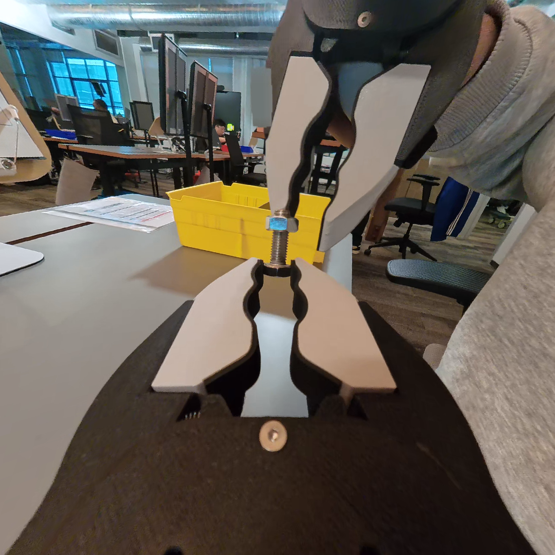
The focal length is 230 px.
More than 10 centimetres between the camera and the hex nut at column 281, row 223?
yes

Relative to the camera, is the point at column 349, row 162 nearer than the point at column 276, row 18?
yes

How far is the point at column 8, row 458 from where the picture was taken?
I'd estimate 15.4 centimetres.

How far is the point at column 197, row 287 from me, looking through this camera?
About 34.9 centimetres from the camera.

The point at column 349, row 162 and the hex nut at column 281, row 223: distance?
Best guess: 4.5 centimetres.

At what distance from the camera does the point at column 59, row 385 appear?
I'd say 19.9 centimetres.

